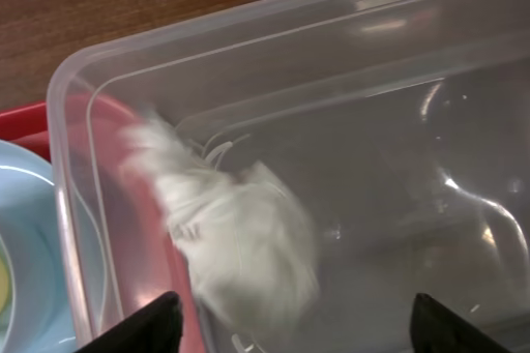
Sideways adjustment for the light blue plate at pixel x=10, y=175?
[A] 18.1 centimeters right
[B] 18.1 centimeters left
[B] 18.1 centimeters left
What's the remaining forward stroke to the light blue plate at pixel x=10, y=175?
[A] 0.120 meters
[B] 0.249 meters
[A] 0.120 meters
